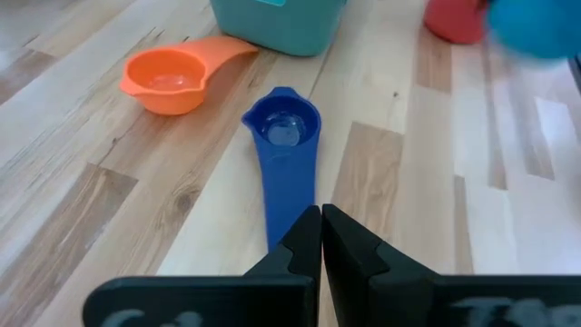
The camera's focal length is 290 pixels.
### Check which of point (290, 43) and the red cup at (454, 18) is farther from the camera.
red cup at (454, 18)

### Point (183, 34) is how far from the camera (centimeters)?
29.8

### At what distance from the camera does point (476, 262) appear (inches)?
7.7

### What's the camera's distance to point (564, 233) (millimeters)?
216

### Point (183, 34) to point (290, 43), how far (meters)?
0.112

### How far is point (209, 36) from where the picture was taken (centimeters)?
30.1

